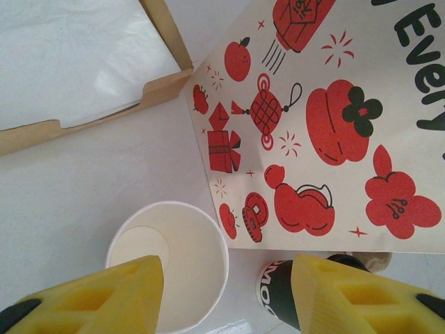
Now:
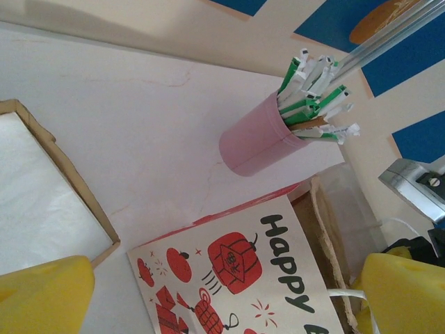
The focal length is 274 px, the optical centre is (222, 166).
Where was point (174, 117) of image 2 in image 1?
out of view
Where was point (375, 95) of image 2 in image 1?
out of view
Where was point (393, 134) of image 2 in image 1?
out of view
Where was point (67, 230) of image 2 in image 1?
[141, 55]
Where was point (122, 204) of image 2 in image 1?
[193, 57]
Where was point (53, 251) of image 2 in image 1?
[127, 69]
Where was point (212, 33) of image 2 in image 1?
out of view
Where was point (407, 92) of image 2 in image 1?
out of view
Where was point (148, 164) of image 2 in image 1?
[221, 29]
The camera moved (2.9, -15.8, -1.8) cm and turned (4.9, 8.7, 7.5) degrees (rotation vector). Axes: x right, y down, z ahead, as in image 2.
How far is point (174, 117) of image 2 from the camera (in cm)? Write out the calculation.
In image 1: out of view, so can't triangulate
Depth by eye ≈ 49.2 cm
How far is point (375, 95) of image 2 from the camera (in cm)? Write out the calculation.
In image 1: out of view, so can't triangulate
Depth by eye ≈ 74.8 cm
